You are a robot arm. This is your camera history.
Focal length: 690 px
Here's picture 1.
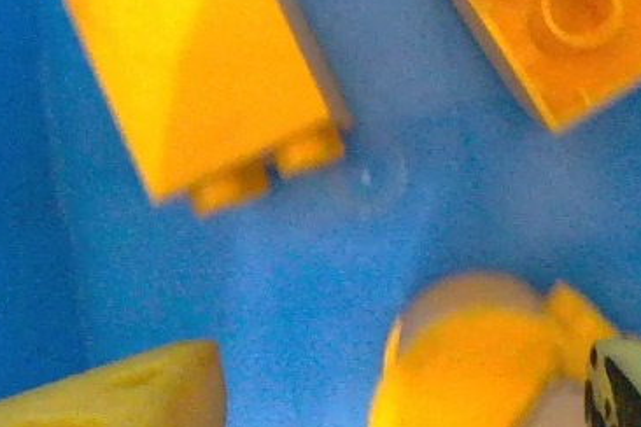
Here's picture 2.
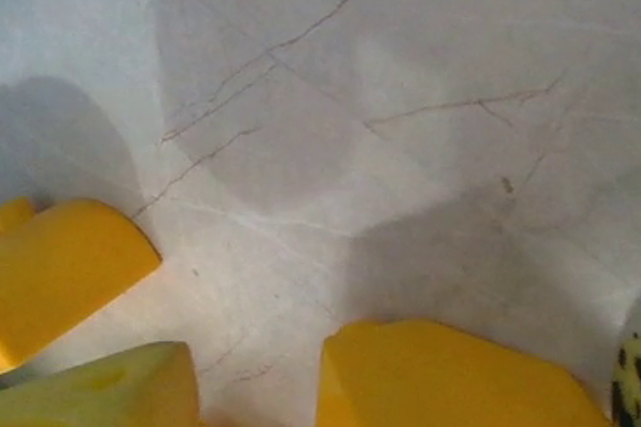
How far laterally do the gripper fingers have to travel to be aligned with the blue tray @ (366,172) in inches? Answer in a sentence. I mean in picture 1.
The off-center distance of the blue tray @ (366,172) from the gripper centerline is 0.3 inches to the left.
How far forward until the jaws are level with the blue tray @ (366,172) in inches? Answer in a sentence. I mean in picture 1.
Along where the gripper points, the separation between its tips and the blue tray @ (366,172) is 2.1 inches.
